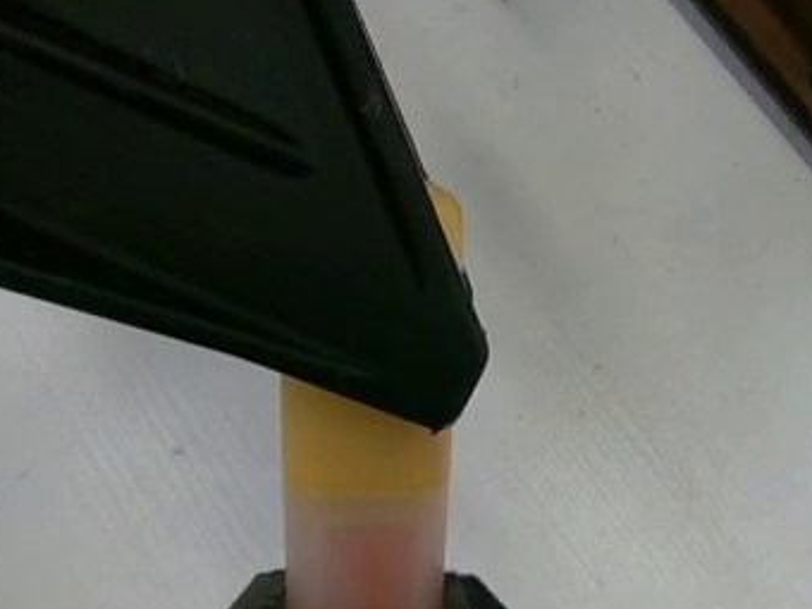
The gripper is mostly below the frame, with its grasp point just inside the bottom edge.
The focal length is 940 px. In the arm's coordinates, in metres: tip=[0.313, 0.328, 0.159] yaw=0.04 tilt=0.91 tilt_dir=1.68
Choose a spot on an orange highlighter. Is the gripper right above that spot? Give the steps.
Orange highlighter: pixel (368, 476)
Going straight down, the gripper lands at: (364, 584)
Gap right in the picture ~ 0.004 m
Gap up in the picture ~ 0.016 m
Picture right, in the arm's axes = (cos(yaw), sin(yaw)) = (cos(0.04), sin(0.04)) = (0.999, 0.040)
Picture up, in the arm's axes = (-sin(yaw), cos(yaw)) = (-0.040, 0.999)
Move = gap right * picture right + gap up * picture up = 0.004 * (0.999, 0.040) + 0.016 * (-0.040, 0.999) = (0.003, 0.016) m
New position = tip + move = (0.313, 0.328) + (0.003, 0.016) = (0.316, 0.344) m
Length of the move = sqrt(0.003**2 + 0.016**2) = 0.016 m
Lined up (within 0.02 m)? 0.016 < 0.02, so yes
